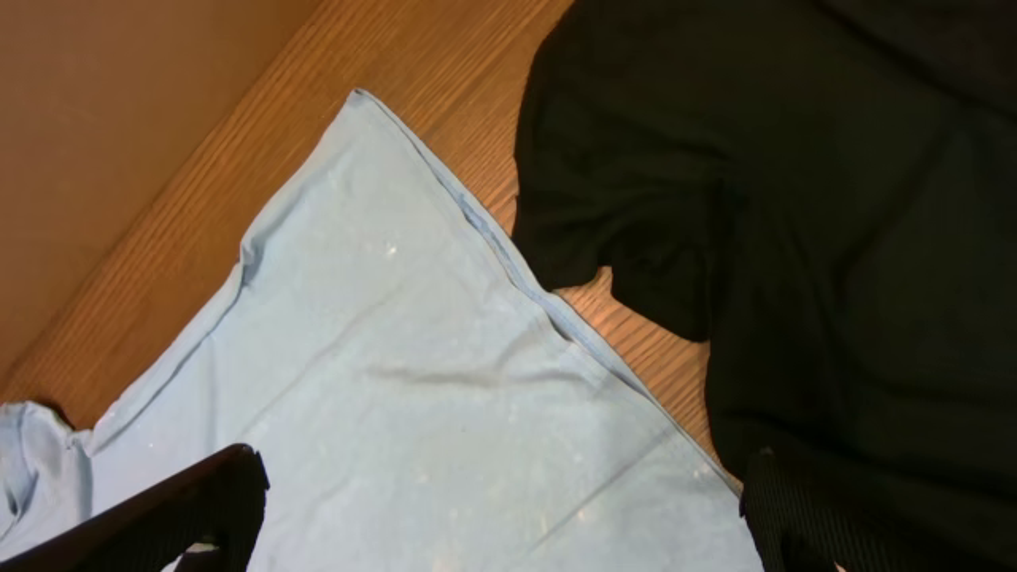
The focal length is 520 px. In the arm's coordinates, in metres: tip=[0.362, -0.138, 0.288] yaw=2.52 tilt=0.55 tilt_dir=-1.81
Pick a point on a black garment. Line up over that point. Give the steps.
Black garment: at (768, 140)
Spot straight below the gripper: (593, 362)
Error right in the image ≈ 0.120 m
Error up in the image ≈ 0.155 m
Image right, in the arm's axes = (cos(yaw), sin(yaw)) = (cos(2.52), sin(2.52)) = (-0.813, 0.582)
Image up, in the arm's axes = (-sin(yaw), cos(yaw)) = (-0.582, -0.813)
Move = error right × image right + error up × image up = 0.120 × (-0.813, 0.582) + 0.155 × (-0.582, -0.813) = (-0.188, -0.056) m
Target = tip + move = (0.362, -0.138) + (-0.188, -0.056) = (0.174, -0.194) m
Length of the move = √((-0.188)² + (-0.056)²) = 0.196 m
Lined up before moving (within 0.02 m)? 0.196 ≥ 0.02, so no
